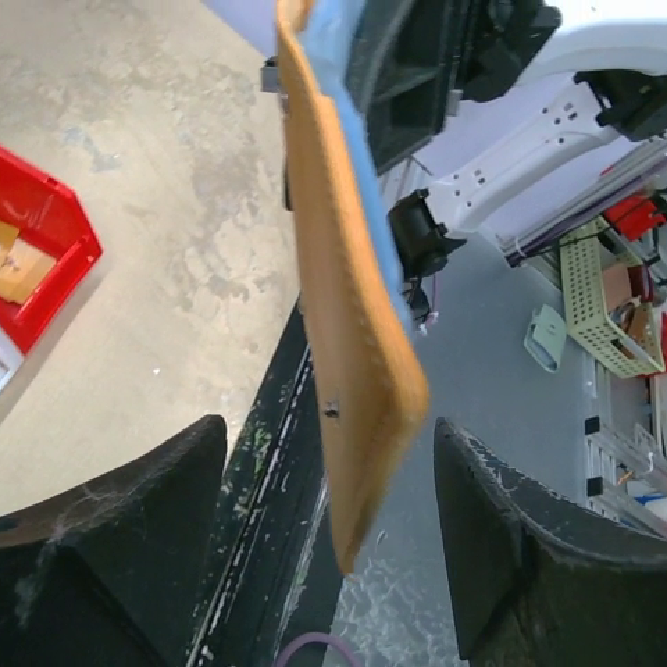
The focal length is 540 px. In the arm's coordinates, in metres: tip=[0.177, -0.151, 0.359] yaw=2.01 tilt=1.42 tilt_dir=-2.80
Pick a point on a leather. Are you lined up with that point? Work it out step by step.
Leather: pixel (368, 371)
Spot straight below the gripper: (75, 581)
Gap right in the picture ≈ -0.028 m, ignoring height (the point only appears right of the landing spot because of the viewpoint)
Gap up in the picture ≈ -0.015 m, ignoring height (the point only appears above the landing spot because of the viewpoint)
Picture right, in the arm's axes = (cos(yaw), sin(yaw)) = (cos(2.01), sin(2.01)) = (-0.425, 0.905)
Picture up, in the arm's axes = (-sin(yaw), cos(yaw)) = (-0.905, -0.425)
Move = gap right × picture right + gap up × picture up = -0.028 × (-0.425, 0.905) + (-0.015) × (-0.905, -0.425) = (0.025, -0.019) m
Goal = tip + move = (0.177, -0.151) + (0.025, -0.019) = (0.202, -0.170) m
Length of the move = √(0.025² + (-0.019)²) = 0.031 m
Lined up (within 0.02 m)? 0.031 ≥ 0.02, so no
